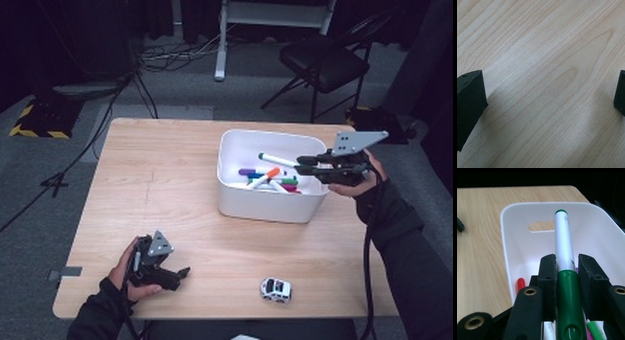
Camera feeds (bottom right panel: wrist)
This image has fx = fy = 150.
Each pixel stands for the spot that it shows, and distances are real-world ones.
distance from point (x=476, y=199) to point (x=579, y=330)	51 cm
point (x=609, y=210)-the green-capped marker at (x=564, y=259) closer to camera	the green-capped marker at (x=564, y=259)
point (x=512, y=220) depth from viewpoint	25 cm
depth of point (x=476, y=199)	48 cm
